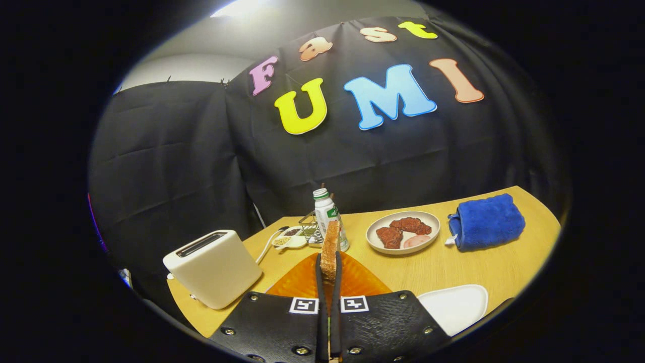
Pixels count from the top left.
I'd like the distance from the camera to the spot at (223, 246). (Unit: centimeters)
Depth: 28.4 centimeters.

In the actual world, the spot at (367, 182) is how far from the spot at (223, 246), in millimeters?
roughly 605 millimeters

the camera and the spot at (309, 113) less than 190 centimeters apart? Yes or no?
Yes.

